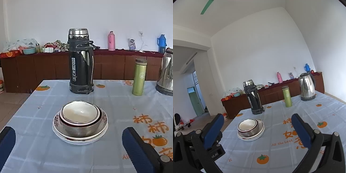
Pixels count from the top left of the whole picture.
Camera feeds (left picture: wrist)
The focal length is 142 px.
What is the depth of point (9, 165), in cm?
32.9
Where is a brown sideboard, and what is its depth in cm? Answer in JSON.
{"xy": [43, 68], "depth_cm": 257.3}
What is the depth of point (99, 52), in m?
2.382
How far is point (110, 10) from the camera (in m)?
2.322
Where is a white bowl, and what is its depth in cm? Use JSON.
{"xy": [80, 112], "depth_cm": 43.2}
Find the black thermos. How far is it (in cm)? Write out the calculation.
Location: (81, 62)
Opposite edges: (81, 28), (81, 93)
Span in the image = 93 - 28 = 65 px
Physical span ≈ 33.2 cm
Depth = focal length × physical span / span in the image = 142 × 33.2 / 65 = 72.5 cm
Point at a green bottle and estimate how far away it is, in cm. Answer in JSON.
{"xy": [139, 77], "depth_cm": 64.5}
